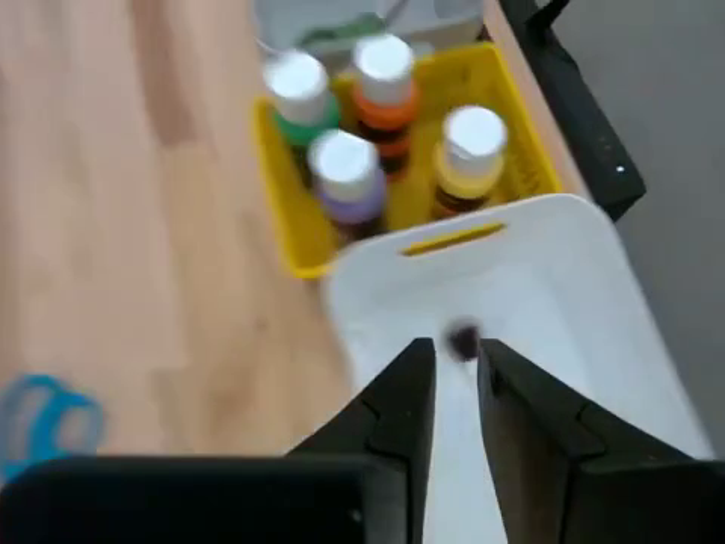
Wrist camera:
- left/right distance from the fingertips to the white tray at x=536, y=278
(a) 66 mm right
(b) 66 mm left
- a
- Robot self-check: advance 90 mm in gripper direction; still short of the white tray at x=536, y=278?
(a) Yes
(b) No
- a
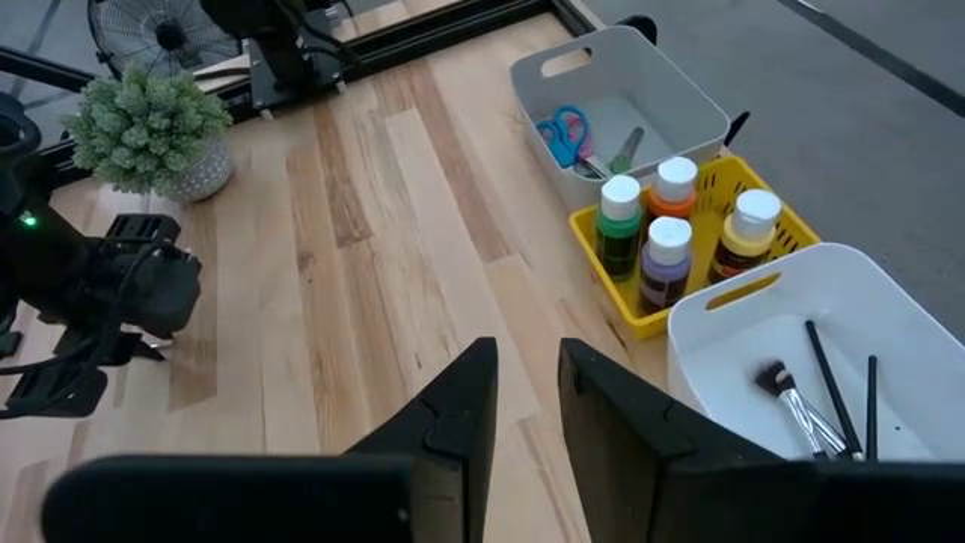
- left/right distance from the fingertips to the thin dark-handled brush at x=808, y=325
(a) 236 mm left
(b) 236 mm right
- b
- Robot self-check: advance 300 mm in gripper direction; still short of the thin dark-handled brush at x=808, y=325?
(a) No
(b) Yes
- a
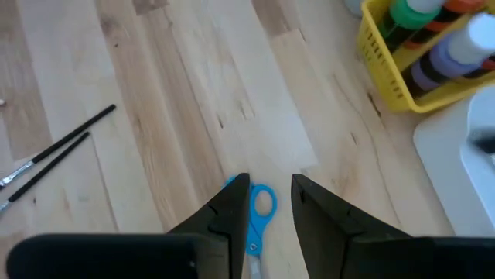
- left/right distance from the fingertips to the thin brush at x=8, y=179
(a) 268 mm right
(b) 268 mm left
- b
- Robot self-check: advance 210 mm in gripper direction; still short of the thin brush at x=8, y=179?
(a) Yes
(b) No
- b
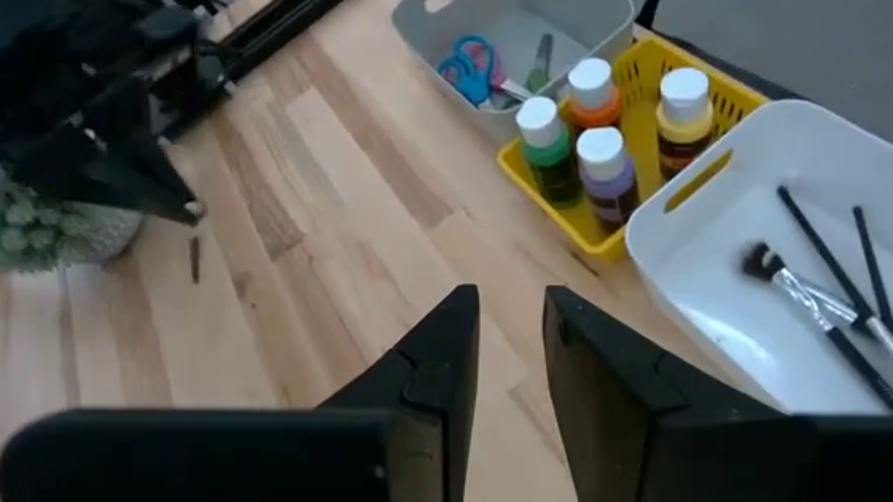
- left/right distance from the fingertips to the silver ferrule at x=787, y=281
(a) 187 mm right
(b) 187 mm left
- a
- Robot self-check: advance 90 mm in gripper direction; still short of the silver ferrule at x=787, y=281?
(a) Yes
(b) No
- a
